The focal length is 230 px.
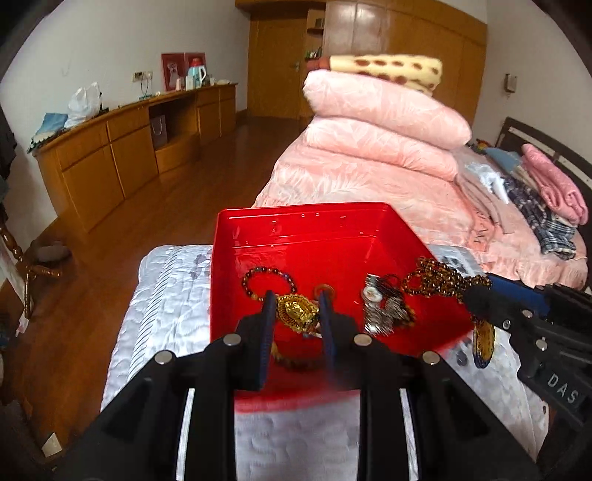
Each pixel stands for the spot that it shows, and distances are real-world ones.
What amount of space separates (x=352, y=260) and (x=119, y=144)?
1.501 meters

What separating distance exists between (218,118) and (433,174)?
7.088 feet

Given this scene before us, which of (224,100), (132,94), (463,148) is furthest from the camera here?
(224,100)

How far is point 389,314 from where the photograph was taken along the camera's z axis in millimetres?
240

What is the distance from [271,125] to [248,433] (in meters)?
3.304

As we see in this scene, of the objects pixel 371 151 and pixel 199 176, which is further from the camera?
pixel 199 176

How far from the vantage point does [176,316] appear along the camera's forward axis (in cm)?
22.8

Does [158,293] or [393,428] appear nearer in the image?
[393,428]

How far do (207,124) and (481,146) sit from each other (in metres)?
2.785

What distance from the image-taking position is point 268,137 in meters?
2.398

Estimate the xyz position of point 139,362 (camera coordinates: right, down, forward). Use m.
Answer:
(-0.170, 0.129, 0.175)

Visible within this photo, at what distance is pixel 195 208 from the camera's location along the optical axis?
1.236m

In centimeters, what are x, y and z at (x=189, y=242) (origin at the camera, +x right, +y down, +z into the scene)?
(-53.4, -0.5, 103.6)

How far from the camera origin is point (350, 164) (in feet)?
2.425

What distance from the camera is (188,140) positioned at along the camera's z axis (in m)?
1.624

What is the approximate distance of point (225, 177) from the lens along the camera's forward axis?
1.546 m

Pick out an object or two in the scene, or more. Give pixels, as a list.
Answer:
- brown bead necklace (440,279)

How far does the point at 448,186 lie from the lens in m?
0.721
